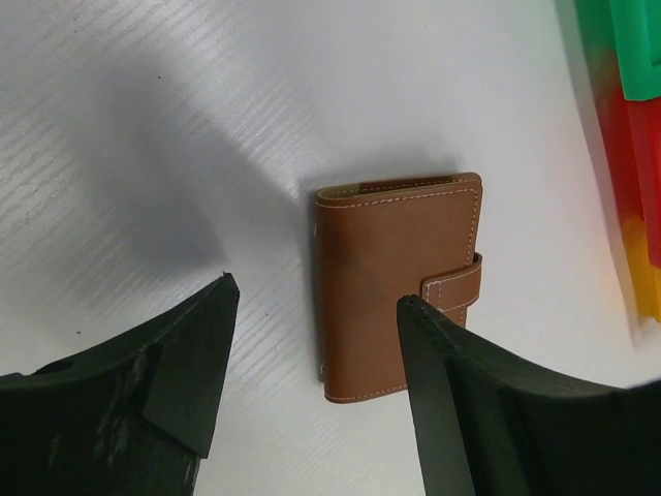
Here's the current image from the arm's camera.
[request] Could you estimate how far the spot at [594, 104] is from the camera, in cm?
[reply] Approx. 21.0 cm
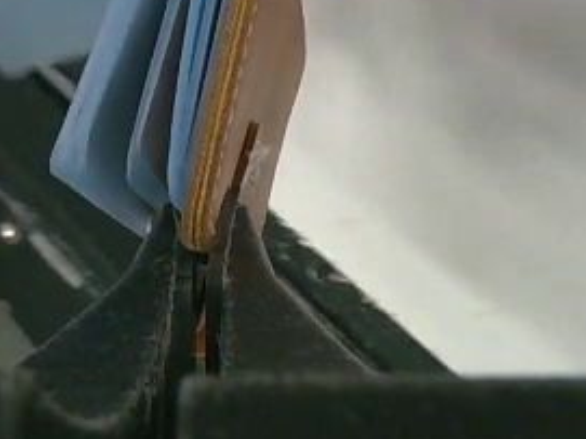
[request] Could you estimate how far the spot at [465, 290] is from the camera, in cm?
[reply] Approx. 25.7 cm
